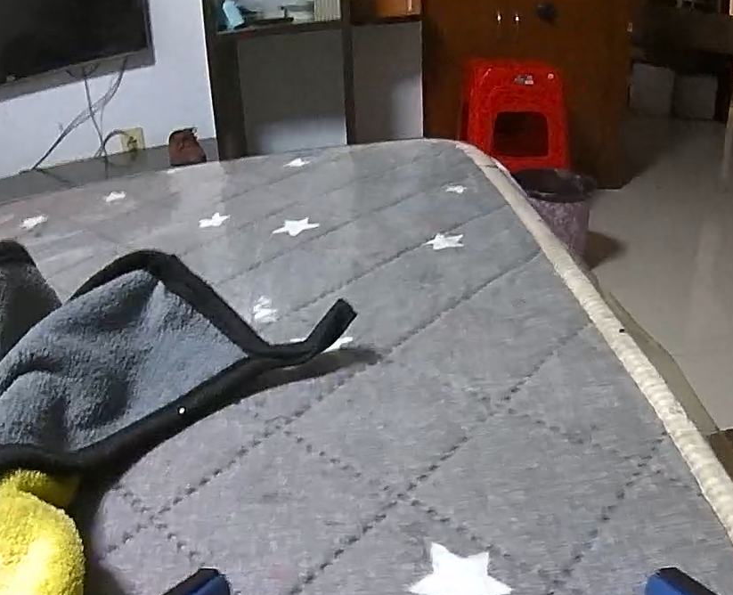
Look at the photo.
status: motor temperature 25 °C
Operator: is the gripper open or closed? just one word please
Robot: open
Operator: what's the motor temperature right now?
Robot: the motor temperature is 25 °C.
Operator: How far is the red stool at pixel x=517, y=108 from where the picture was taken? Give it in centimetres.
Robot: 196.1 cm
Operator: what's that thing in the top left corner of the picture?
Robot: it looks like a dark flat screen tv on the wall.
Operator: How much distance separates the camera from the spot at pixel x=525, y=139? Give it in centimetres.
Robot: 202.6 cm
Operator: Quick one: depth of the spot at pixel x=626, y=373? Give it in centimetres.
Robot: 22.9 cm
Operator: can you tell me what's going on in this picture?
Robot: it's an indoor room seen from over a grey quilted surface with white stars, with a grey and yellow cloth lying on the left and some furniture in the background.
